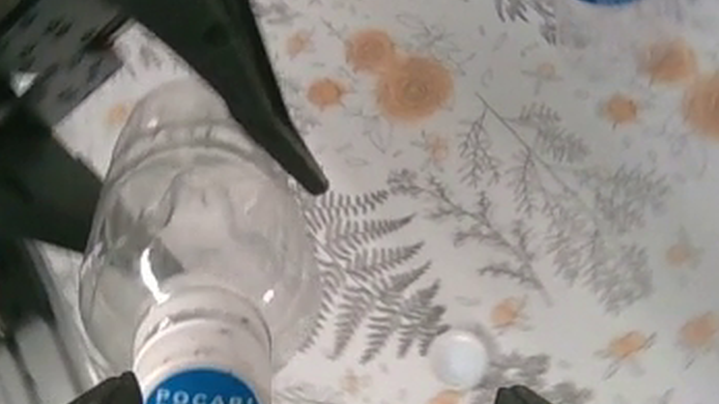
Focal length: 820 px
Cutting the print down the middle and keeping only the left piece, would you still have most of the blue-labelled bottle at (199, 282)?
yes
If the photo is trimmed a little at a time from the bottom, which of the blue-labelled bottle at (199, 282) or the white cap at (204, 369) gets cut off first?
the white cap
